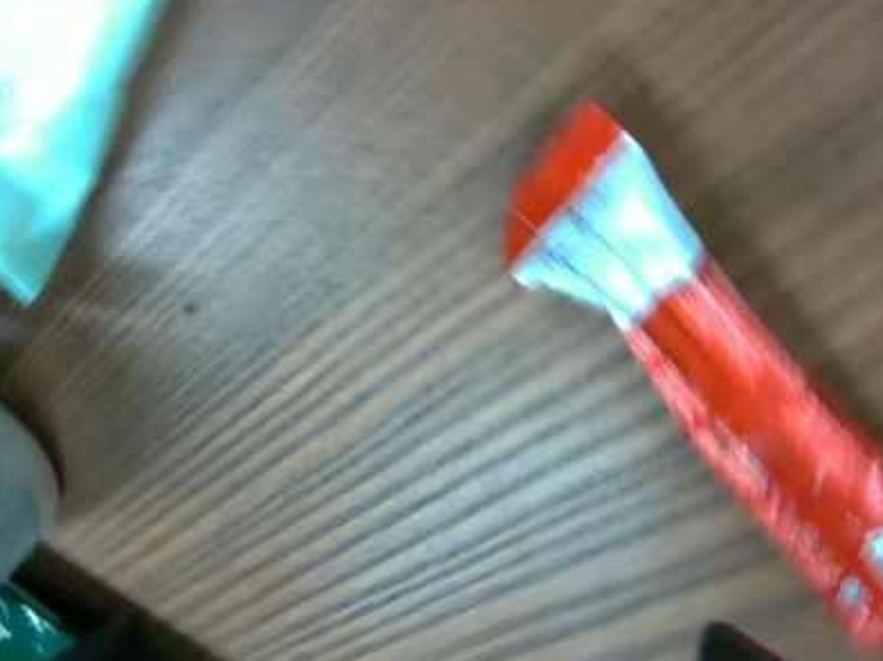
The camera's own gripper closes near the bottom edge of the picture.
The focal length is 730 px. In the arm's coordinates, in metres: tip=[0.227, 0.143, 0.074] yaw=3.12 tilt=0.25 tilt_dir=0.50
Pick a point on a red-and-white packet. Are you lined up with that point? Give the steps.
Red-and-white packet: pixel (603, 243)
Spot straight below the gripper: (507, 341)
Error right in the image ~ 0.017 m
Error up in the image ~ 0.030 m
Image right, in the arm's axes = (cos(yaw), sin(yaw)) = (cos(3.12), sin(3.12)) = (-1.000, 0.022)
Image up, in the arm's axes = (-sin(yaw), cos(yaw)) = (-0.022, -1.000)
Move = error right * image right + error up * image up = 0.017 * (-1.000, 0.022) + 0.030 * (-0.022, -1.000) = (-0.018, -0.030) m
New position = tip + move = (0.227, 0.143) + (-0.018, -0.030) = (0.209, 0.113) m
Length of the move = sqrt((-0.018)**2 + (-0.030)**2) = 0.035 m
Lined up (within 0.02 m)? 0.035 >= 0.02, so no
